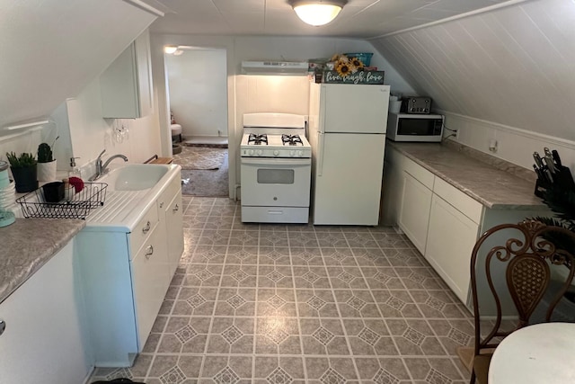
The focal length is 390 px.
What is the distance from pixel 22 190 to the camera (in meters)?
2.10

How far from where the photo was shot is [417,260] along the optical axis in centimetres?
350

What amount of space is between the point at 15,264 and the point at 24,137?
1.13 metres

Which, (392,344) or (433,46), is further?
(433,46)

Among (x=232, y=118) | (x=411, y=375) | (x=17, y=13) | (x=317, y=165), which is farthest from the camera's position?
(x=232, y=118)

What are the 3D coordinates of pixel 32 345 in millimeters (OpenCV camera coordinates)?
(-1006, 607, 1557)

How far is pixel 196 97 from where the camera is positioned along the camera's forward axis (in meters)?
8.82

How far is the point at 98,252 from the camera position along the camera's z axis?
197 centimetres

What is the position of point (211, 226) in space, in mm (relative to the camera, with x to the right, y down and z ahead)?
(-792, 356, 4113)

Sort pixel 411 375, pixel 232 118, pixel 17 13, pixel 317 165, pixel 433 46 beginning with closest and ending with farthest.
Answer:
1. pixel 17 13
2. pixel 411 375
3. pixel 433 46
4. pixel 317 165
5. pixel 232 118

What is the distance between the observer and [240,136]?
4777 mm

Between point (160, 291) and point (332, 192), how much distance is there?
82.2 inches

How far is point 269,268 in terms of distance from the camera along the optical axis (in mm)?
3279

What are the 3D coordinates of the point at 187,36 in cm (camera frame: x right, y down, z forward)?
(-116, -180, 457)

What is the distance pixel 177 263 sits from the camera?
3.06 metres

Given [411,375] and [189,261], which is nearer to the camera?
[411,375]

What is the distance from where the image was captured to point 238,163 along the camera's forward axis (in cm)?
489

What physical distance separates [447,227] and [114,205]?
2280 mm

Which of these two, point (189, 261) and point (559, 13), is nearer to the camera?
point (559, 13)

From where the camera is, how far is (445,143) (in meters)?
4.20

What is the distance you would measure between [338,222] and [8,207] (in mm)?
2973

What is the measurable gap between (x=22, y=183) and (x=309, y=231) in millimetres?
2605

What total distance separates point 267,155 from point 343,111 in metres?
0.86
